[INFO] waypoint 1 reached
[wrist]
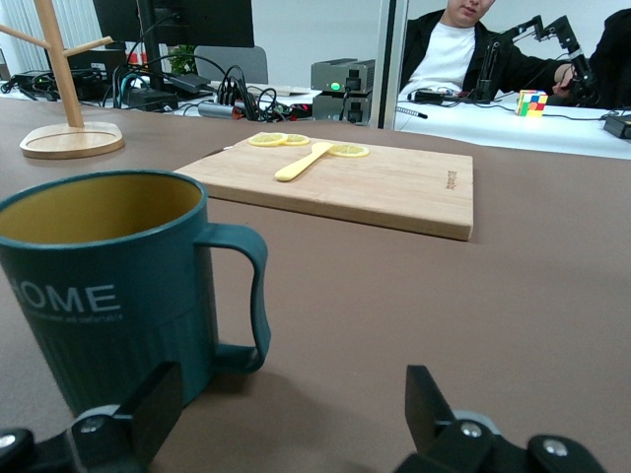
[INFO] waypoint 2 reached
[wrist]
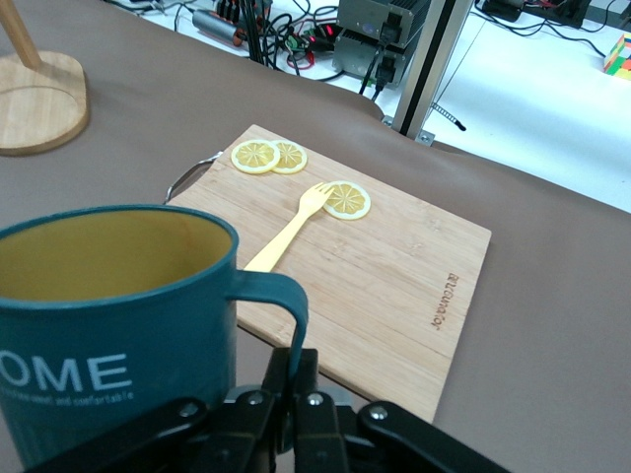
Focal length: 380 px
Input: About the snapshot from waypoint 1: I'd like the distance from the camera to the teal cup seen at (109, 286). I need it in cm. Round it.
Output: Its depth is about 13 centimeters.
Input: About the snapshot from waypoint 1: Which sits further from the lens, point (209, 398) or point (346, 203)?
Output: I think point (346, 203).
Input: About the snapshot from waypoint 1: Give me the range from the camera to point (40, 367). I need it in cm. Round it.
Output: 20 centimeters.
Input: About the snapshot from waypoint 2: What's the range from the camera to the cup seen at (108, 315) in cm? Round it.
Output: It's 9 centimeters away.
